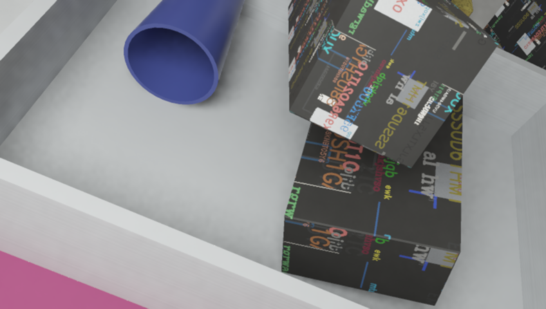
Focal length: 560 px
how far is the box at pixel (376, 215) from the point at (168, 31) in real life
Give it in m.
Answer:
0.228
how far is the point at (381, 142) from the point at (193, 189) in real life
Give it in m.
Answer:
0.154
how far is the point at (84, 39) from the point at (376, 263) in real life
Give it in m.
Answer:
0.273
